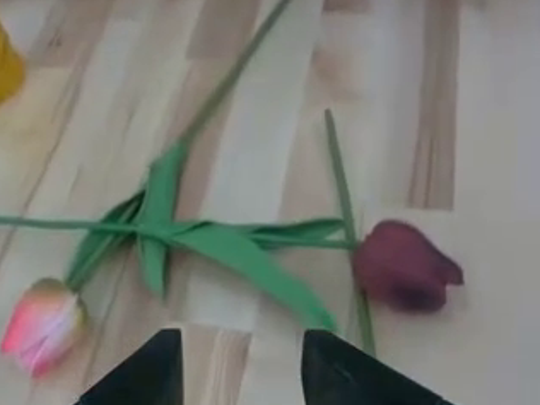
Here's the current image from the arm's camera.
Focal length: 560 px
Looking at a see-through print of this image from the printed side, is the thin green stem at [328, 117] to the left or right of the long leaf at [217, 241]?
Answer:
Right
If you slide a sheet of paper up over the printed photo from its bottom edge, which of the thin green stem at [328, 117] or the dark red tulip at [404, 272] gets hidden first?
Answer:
The dark red tulip
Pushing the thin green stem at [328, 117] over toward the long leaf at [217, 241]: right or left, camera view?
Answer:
Left
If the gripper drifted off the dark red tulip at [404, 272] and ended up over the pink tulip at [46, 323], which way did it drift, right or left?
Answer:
Left
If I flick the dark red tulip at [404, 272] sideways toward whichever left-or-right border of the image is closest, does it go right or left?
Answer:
Right
